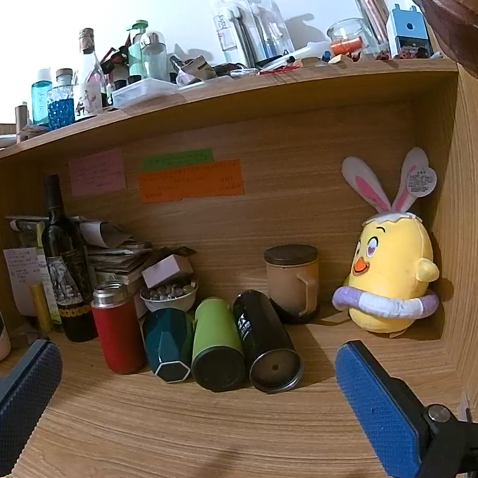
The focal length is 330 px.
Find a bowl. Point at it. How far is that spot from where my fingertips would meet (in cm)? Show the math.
Where the fingertips would meet: at (199, 343), depth ≈ 12.9 cm
Bowl: at (184, 299), depth ≈ 57.7 cm
Ahead = object depth - fingertip depth = 57.7 - 12.9 = 44.8 cm
Right of the fingertips ≈ -2.3 cm
Down from the fingertips ≈ 4.4 cm
Total distance = sqrt(ahead^2 + right^2 + down^2) = sqrt(44.8^2 + (-2.3)^2 + 4.4^2) = 45.1 cm
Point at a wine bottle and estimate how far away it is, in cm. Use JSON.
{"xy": [62, 237], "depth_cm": 51.4}
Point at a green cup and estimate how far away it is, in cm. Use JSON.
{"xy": [219, 367], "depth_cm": 36.9}
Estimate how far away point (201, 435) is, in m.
0.305
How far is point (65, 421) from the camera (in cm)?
33.7
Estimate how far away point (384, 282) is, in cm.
37.9
